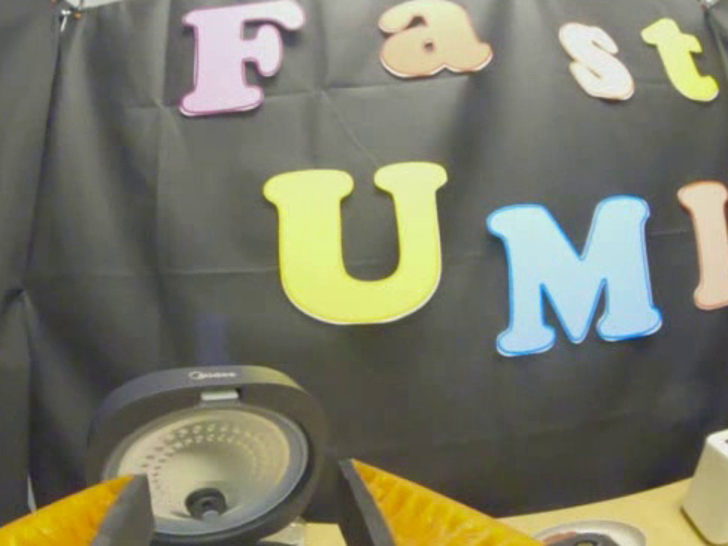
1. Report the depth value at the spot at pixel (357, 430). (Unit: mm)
874
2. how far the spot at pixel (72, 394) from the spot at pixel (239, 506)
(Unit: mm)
613
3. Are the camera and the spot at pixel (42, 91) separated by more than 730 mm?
Yes
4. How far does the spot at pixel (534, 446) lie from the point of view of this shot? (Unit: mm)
866
